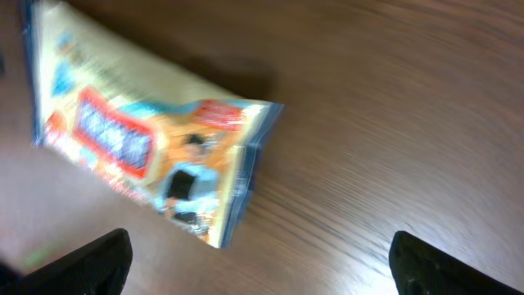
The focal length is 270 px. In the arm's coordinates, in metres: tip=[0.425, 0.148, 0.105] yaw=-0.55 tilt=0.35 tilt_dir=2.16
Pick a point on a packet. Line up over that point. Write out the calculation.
Packet: pixel (142, 123)
Going straight down, the gripper lands at: (307, 153)
Gap right in the image ≈ -0.113 m
Gap up in the image ≈ 0.022 m
Image right, in the arm's axes = (cos(yaw), sin(yaw)) = (cos(-0.55), sin(-0.55)) = (0.853, -0.523)
Image up, in the arm's axes = (-sin(yaw), cos(yaw)) = (0.523, 0.853)
Move = gap right × image right + gap up × image up = -0.113 × (0.853, -0.523) + 0.022 × (0.523, 0.853) = (-0.085, 0.078) m
Goal = tip + move = (0.425, 0.148) + (-0.085, 0.078) = (0.340, 0.226) m
Length of the move = √((-0.085)² + 0.078²) = 0.115 m
Lined up already (within 0.02 m)? 0.115 ≥ 0.02, so no
